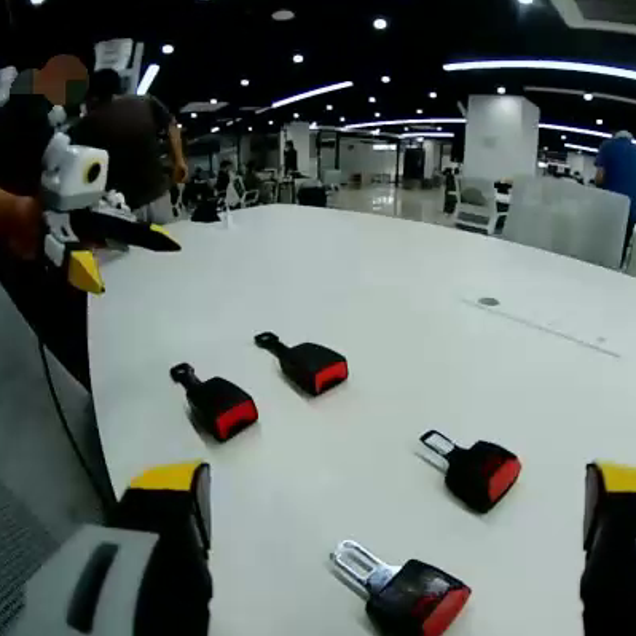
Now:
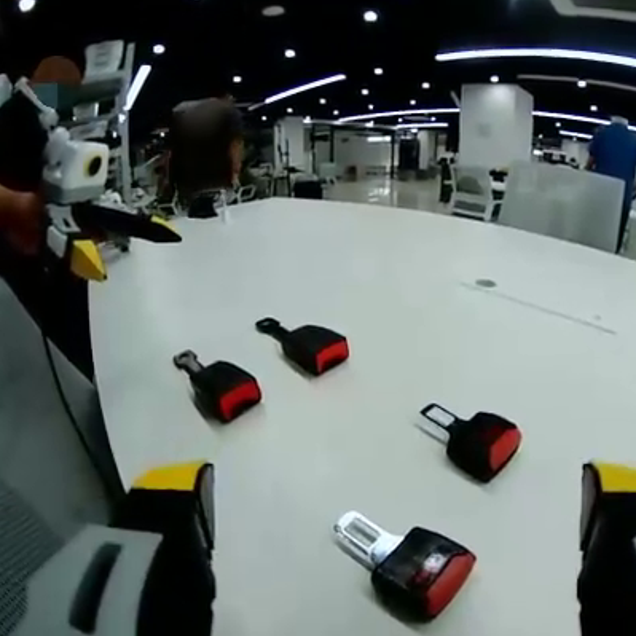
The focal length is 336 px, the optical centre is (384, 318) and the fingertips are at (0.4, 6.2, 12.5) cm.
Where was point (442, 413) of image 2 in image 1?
[441, 440]
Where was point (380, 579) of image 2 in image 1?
[375, 610]
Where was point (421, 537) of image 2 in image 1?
[417, 570]
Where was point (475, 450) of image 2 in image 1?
[474, 480]
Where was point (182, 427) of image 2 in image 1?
[177, 443]
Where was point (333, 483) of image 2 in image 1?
[331, 506]
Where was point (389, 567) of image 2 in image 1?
[384, 598]
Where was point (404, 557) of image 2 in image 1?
[399, 588]
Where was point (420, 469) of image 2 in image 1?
[417, 497]
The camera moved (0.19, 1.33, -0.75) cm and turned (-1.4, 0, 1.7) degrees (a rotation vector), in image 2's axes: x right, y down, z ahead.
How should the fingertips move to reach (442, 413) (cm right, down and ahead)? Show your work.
In image 1: (441, 440)
Lens distortion: too large to triangulate
Depth ~ 28.5 cm
Right of the camera ~ 5.1 cm
Down from the camera ~ 8.4 cm
Offset = (right, down, depth) - fingertips = (5.1, 8.4, 28.5) - (0.4, 6.2, 12.5) = (4.7, 2.2, 16.0) cm
If I closed now, would that point be between the fingertips? no
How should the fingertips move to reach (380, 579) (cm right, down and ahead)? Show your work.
In image 1: (375, 610)
Lens distortion: too large to triangulate
Depth ~ 14.3 cm
Right of the camera ~ -0.3 cm
Down from the camera ~ 14.3 cm
Offset = (right, down, depth) - fingertips = (-0.3, 14.3, 14.3) - (0.4, 6.2, 12.5) = (-0.7, 8.1, 1.8) cm
If I closed now, would that point be between the fingertips? no
